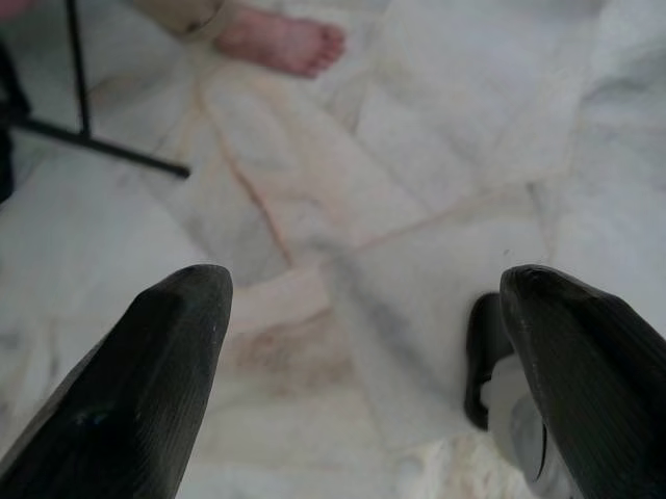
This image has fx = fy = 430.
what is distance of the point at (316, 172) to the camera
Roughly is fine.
It's about 0.65 m away.
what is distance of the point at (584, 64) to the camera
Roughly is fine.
It's about 0.62 m away.
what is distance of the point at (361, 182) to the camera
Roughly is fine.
It's about 0.63 m away.
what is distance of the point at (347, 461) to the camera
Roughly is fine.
It's about 0.58 m away.
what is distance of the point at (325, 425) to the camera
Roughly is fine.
It's about 0.59 m away.
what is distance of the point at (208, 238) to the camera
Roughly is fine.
It's about 0.66 m away.
